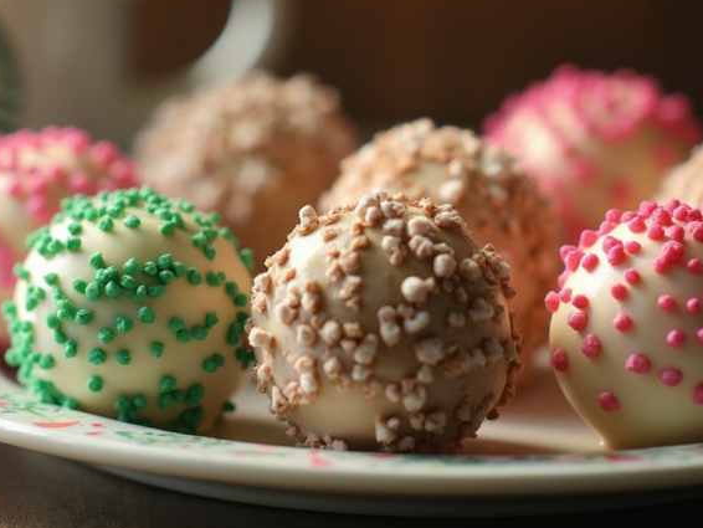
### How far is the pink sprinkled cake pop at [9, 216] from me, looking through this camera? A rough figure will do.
Roughly 41 cm.

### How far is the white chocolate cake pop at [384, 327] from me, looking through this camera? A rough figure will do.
Roughly 34 cm.

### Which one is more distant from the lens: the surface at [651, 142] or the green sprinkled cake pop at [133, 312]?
The surface at [651, 142].

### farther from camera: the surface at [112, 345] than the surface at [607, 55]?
No.

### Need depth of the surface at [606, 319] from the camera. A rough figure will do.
Roughly 35 cm.

